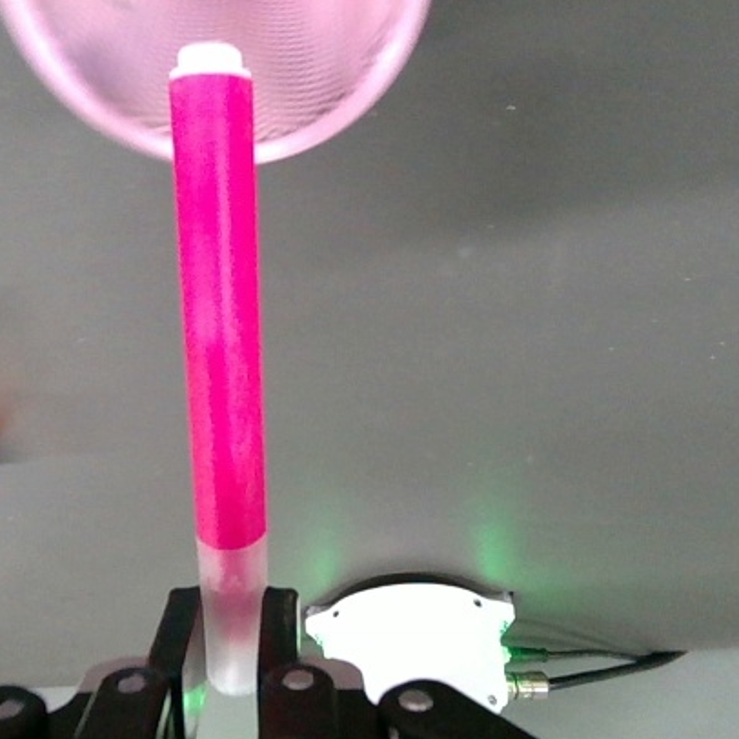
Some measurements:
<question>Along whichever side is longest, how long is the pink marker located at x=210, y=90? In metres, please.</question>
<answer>close to 0.126 m</answer>
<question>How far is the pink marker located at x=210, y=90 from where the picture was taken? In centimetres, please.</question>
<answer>Close to 10.9 cm.</answer>
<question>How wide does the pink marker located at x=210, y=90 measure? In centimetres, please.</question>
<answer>Around 1.3 cm across.</answer>
